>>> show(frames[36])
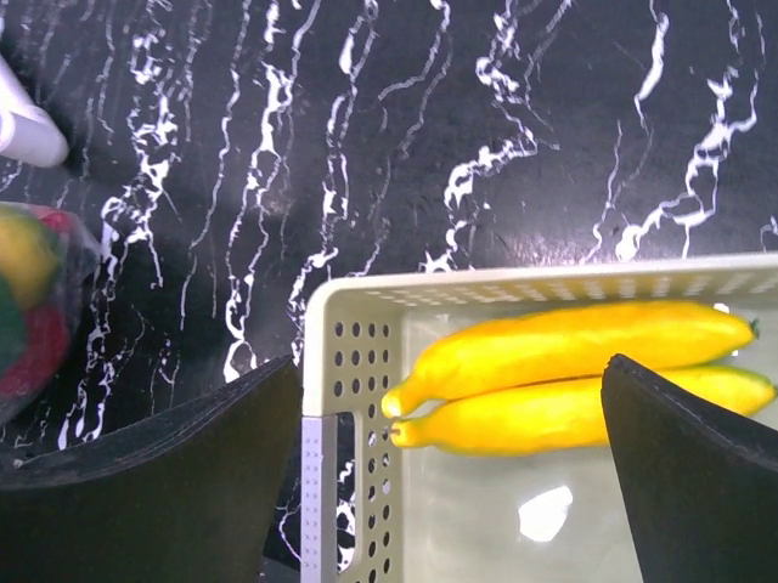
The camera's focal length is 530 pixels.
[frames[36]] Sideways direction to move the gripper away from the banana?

Left

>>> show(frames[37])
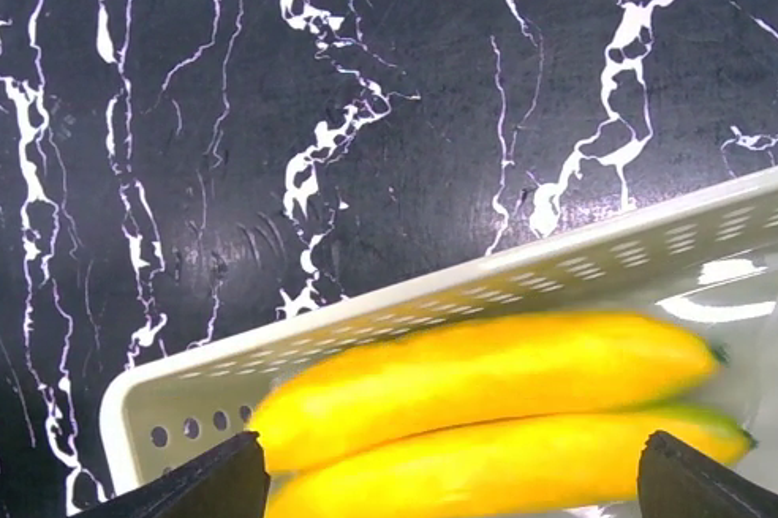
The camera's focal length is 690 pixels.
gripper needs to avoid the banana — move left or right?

Left

